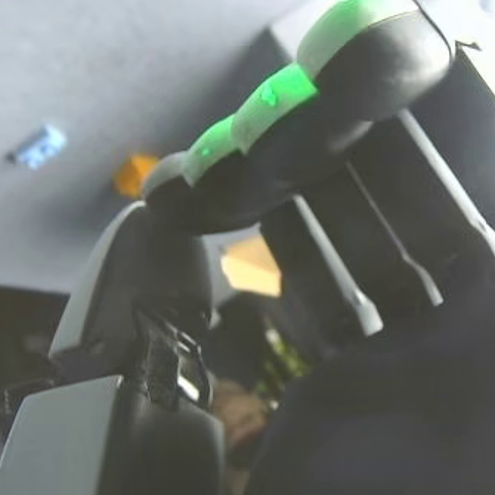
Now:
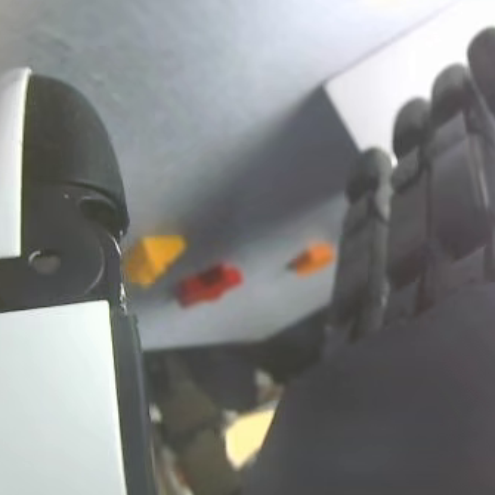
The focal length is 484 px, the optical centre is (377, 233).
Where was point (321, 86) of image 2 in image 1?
[267, 26]
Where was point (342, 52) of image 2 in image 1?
[281, 1]
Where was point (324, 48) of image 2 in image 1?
out of view
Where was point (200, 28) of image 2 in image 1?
out of view
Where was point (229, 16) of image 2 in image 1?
out of view
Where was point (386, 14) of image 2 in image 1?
out of view
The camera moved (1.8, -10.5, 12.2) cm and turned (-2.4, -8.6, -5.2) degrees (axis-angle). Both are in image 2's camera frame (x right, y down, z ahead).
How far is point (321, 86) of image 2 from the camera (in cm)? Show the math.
In image 1: (267, 26)
Lens distortion: small
Without the rotation = (267, 26) rotated by (2.4, 8.6, 5.2) degrees = (360, 0)
Shift in y = 0 - 86 = -86 px
Pixels from centre = 0 - 233 = -233 px
Depth = (focal length * move down - pixels from centre * move ahead) / shift = (484 * (-10.5) - (-233) * 12.2) / (-86) = (-5082 - (-2842.6)) / (-86) = -2239.4 / (-86) = 26.0 cm
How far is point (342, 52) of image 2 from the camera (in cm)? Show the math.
In image 1: (281, 1)
Lens distortion: small
Without the rotation = (281, 1) rotated by (2.4, 8.6, 5.2) degrees = (376, -25)
Shift in y = -25 - 52 = -77 px
Pixels from centre = -25 - 233 = -258 px
Depth = (focal length * move down - pixels from centre * move ahead) / shift = (484 * (-10.5) - (-258) * 12.2) / (-77) = (-5082 - (-3147.6)) / (-77) = -1934.4 / (-77) = 25.1 cm
